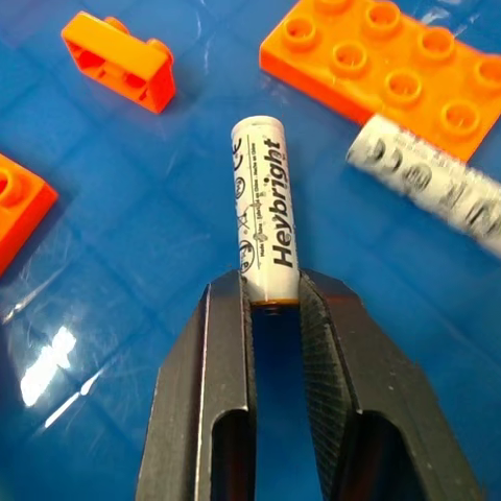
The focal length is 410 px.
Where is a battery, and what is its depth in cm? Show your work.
Pixel: (264, 213)
Endpoints: (237, 214), (291, 208)
Span in the image = sqrt((291 - 237)**2 + (214 - 208)**2) = 54 px
True span ~ 1.4 cm
Distance from the camera = focal length * true span / span in the image = 410 * 1.4 / 54 = 10.6 cm
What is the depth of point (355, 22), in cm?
12.4
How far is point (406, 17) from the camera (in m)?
0.12
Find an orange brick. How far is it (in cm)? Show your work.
Pixel: (359, 56)
Endpoints: (285, 19), (495, 121)
Span in the image = sqrt((495 - 285)**2 + (121 - 19)**2) = 233 px
True span ~ 6.7 cm
Distance from the camera = focal length * true span / span in the image = 410 * 6.7 / 233 = 11.8 cm
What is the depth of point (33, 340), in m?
0.11
